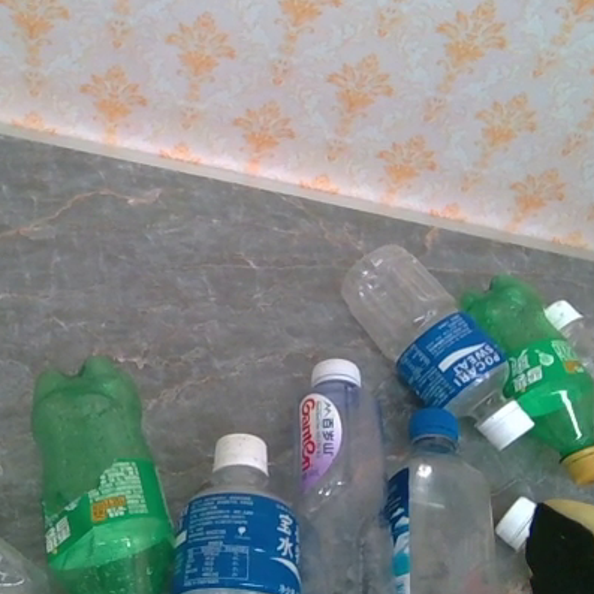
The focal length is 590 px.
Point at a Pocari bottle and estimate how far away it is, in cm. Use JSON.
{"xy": [238, 591], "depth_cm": 26.4}
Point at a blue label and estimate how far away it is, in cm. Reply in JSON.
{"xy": [238, 539], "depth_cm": 27.6}
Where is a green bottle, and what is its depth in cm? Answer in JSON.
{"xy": [108, 530], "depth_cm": 27.0}
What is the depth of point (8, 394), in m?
0.366
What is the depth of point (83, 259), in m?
0.448
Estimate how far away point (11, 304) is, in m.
0.409
